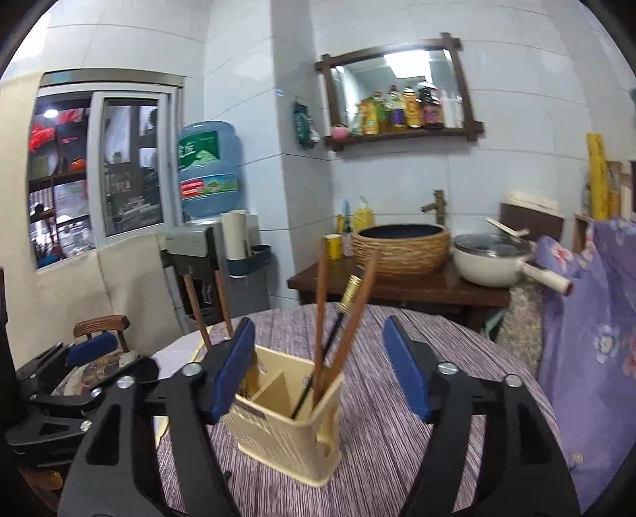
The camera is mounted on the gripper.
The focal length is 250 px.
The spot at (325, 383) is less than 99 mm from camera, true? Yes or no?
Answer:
No.
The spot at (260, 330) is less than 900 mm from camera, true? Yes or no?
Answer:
Yes.
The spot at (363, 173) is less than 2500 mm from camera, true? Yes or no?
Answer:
Yes.
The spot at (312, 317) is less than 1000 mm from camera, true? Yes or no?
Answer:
Yes.
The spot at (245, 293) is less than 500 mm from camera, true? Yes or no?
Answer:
No.
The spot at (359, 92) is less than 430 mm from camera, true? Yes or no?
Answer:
No.
